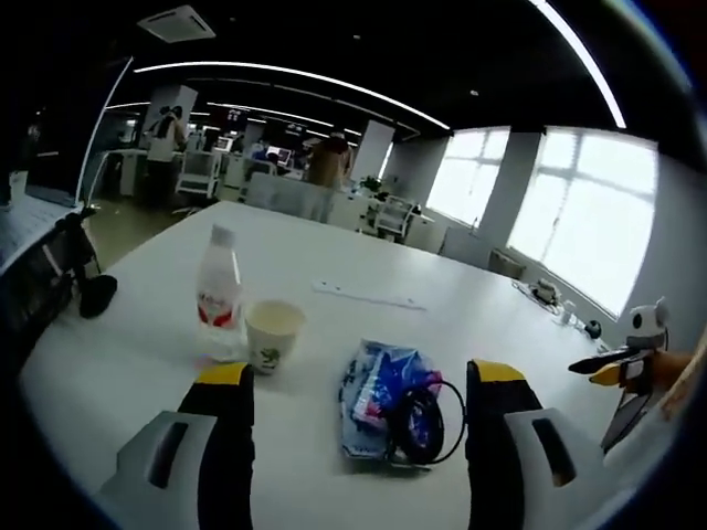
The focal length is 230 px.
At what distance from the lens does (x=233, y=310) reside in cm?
22.2

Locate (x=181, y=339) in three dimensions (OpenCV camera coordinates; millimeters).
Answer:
(-245, 106, 239)

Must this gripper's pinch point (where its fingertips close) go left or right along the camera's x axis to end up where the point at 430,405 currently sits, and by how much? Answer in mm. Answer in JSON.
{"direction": "right", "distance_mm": 93}

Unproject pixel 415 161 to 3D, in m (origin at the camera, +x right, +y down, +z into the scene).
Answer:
(1.375, -2.468, 5.249)

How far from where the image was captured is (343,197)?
10.398ft

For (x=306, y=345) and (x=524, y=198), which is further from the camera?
(x=524, y=198)

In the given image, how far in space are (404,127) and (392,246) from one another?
16.961 feet

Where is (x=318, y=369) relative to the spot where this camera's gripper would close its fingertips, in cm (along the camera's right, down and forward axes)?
(-5.5, 9.9, 17.4)

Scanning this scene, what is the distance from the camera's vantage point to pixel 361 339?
366 mm

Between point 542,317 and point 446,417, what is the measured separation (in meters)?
0.985

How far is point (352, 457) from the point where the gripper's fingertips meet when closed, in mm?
170

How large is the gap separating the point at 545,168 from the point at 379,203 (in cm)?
241.4

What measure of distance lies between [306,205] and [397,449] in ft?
3.547

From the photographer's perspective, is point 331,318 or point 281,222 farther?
point 281,222

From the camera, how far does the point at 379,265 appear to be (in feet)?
2.545

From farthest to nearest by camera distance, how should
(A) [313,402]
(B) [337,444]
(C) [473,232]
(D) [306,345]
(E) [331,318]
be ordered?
1. (C) [473,232]
2. (E) [331,318]
3. (D) [306,345]
4. (A) [313,402]
5. (B) [337,444]

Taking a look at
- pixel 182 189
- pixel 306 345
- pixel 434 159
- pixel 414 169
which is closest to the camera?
pixel 306 345

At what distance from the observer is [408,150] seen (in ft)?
18.628

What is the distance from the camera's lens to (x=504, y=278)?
1.335 meters

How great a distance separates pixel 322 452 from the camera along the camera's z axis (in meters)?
0.183

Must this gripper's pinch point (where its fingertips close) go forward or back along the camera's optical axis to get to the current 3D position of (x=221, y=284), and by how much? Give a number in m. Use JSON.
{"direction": "forward", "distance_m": 0.082}

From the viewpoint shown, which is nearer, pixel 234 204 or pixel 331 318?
pixel 331 318

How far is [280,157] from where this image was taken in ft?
9.884

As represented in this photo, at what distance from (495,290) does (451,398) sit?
85.4cm

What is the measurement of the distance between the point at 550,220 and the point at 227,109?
14.885ft

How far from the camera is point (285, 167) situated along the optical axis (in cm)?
304.0

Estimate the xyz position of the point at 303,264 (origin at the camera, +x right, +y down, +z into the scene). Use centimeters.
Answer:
(-14.7, 0.6, 59.4)
